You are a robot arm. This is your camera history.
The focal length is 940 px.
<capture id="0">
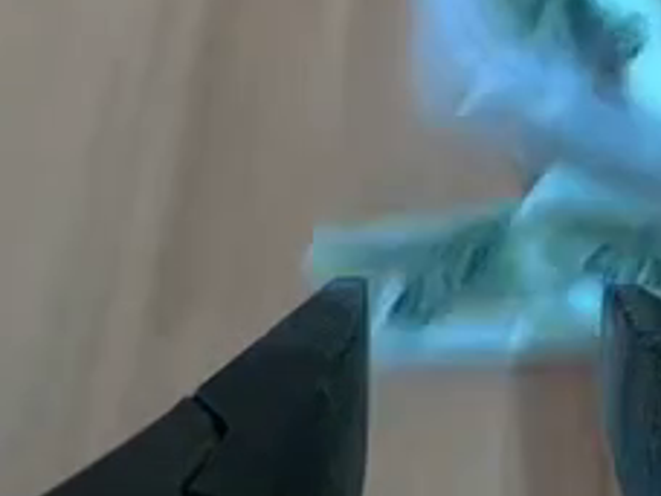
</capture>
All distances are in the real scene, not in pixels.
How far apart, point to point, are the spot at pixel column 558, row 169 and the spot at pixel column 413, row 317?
4.1 cm
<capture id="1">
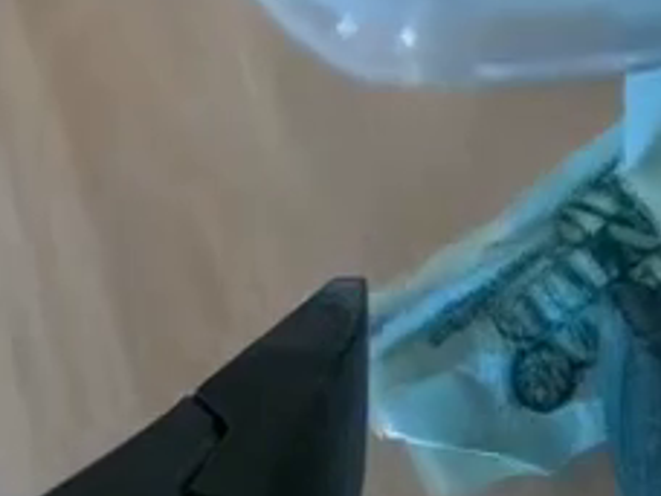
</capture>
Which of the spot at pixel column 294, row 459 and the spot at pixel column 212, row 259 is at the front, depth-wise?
the spot at pixel column 294, row 459
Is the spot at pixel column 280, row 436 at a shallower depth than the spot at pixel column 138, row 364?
yep
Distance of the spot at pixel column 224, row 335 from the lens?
12.4 cm
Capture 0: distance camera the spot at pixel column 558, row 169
18.3 cm
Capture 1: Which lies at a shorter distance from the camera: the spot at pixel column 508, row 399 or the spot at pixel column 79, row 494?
the spot at pixel column 79, row 494
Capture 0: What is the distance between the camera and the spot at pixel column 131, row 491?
6.3 cm
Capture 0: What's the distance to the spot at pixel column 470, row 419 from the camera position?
18.0 cm
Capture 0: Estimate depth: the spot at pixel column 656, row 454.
8.8 cm
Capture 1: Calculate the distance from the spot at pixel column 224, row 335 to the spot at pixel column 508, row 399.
3.8 cm
